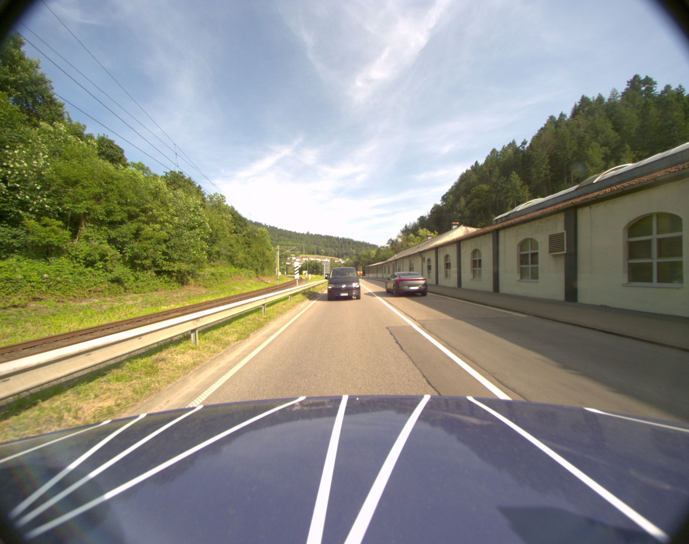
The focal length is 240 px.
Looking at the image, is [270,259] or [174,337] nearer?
[174,337]

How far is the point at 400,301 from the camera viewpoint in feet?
45.8

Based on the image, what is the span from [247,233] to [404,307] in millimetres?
60782

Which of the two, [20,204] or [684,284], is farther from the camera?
[20,204]

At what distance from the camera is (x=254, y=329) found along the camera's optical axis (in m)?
6.95

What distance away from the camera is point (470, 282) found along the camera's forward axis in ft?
58.8

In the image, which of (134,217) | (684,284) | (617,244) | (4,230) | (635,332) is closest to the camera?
(635,332)

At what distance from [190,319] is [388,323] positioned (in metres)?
7.72

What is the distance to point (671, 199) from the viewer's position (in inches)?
267

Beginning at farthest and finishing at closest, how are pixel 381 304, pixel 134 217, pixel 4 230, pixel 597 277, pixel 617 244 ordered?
pixel 134 217, pixel 4 230, pixel 381 304, pixel 597 277, pixel 617 244

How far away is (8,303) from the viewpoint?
439 inches

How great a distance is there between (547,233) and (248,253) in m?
54.2

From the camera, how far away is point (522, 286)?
41.3 feet

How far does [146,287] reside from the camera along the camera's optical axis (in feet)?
64.6

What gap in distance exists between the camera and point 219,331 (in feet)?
21.7

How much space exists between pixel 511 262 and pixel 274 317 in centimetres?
1292

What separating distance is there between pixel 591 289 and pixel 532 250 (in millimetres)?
3614

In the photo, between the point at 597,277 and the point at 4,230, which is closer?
the point at 597,277

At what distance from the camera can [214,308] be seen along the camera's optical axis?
1165 centimetres

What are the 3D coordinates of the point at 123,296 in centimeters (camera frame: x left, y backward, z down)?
(1564, -1704, 150)

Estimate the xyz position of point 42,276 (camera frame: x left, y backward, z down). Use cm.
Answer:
(1591, -1269, 8)

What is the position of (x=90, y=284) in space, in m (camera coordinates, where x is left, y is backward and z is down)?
(16.09, -15.22, 0.59)

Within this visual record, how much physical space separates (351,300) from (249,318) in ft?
23.4
